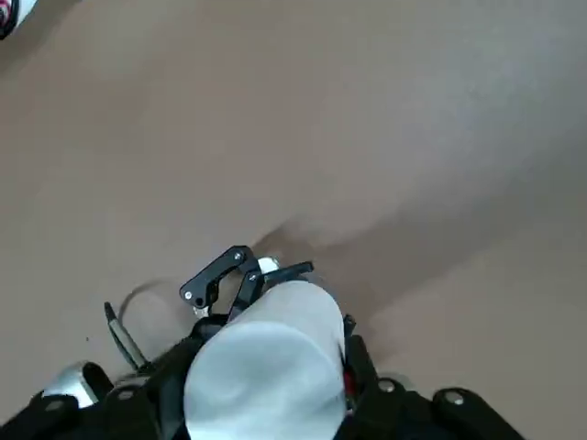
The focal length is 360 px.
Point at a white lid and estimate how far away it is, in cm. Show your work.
Pixel: (266, 357)
Endpoints: (193, 360), (342, 360)
Size in pixels = 342 − 193 = 149 px
Real size ≈ 5.0 cm
Depth = focal length × real size ÷ size in pixels = 360 × 5.0 ÷ 149 = 12.1 cm
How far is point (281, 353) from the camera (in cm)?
11.6
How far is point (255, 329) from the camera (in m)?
0.12
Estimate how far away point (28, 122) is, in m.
0.34
